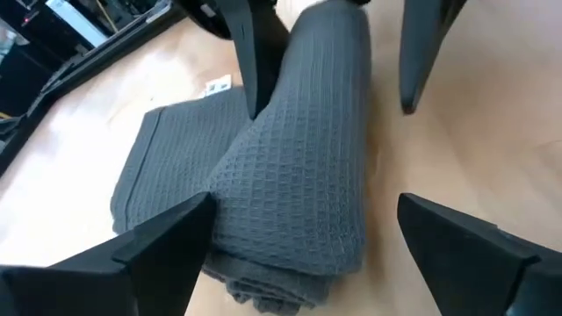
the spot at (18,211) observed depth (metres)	0.342
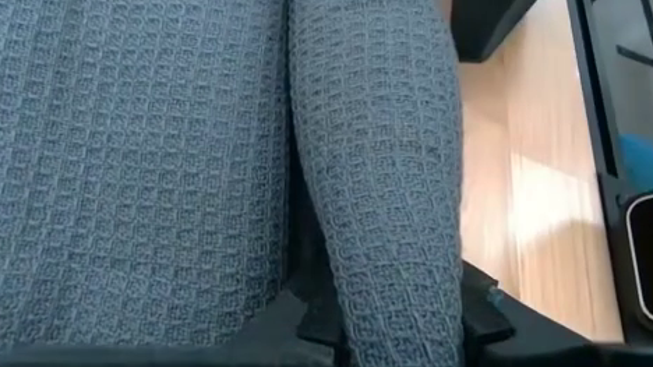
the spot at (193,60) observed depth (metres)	0.117
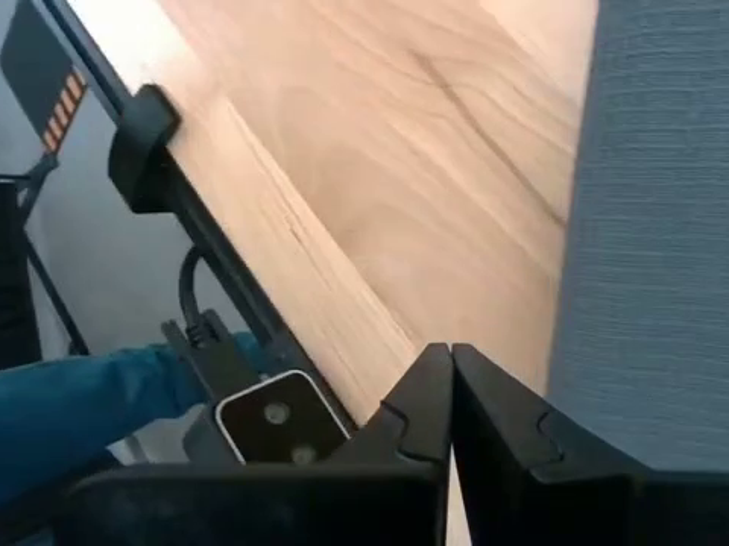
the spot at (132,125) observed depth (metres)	0.242
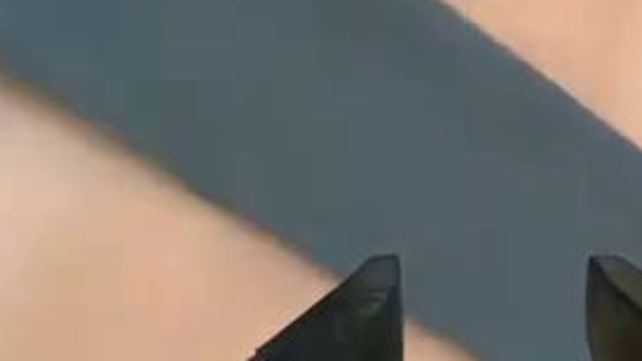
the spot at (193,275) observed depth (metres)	0.292
